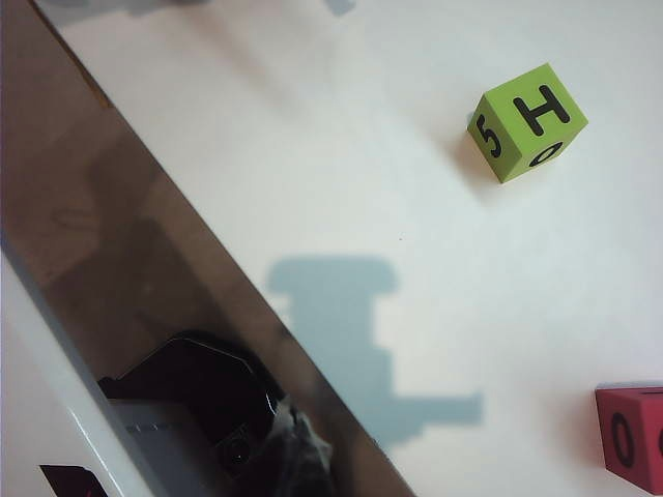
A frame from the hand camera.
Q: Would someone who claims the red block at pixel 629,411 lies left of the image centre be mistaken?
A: yes
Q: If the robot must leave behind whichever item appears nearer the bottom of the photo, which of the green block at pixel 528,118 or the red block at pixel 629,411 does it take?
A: the green block
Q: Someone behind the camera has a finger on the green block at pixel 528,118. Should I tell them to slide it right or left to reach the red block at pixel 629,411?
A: right
